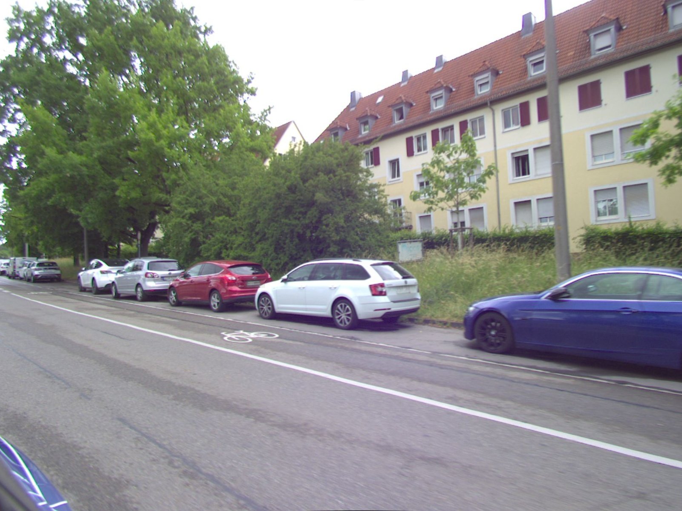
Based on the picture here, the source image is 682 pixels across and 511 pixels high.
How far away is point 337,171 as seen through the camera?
1602cm

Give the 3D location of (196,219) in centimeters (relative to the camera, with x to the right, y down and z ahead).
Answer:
(-700, -169, 2106)

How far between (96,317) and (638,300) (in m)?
11.9

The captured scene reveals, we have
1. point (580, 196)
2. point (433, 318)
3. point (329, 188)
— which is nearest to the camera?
point (433, 318)

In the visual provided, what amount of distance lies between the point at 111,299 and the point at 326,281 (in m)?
11.3

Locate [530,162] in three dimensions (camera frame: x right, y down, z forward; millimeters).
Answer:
(10625, -5076, 23248)

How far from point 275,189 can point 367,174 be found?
167 inches

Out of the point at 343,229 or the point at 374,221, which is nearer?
the point at 343,229

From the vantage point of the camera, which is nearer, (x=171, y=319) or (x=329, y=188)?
(x=171, y=319)

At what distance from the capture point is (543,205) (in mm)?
23038

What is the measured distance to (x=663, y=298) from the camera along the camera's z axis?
5.03 m

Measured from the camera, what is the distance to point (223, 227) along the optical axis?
1926 centimetres

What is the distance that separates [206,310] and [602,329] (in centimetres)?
1002

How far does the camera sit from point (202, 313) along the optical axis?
38.6ft

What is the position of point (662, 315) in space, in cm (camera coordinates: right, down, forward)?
(390, 71, 498)

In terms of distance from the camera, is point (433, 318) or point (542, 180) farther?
point (542, 180)

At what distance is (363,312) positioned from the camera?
8.59m

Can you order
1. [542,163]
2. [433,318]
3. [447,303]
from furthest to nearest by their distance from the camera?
1. [542,163]
2. [447,303]
3. [433,318]

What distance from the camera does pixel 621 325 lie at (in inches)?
206

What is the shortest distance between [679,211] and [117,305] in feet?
76.8

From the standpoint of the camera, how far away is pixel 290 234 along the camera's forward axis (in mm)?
15696

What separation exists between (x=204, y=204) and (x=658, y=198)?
21.5 metres

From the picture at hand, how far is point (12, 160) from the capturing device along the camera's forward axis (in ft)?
94.7
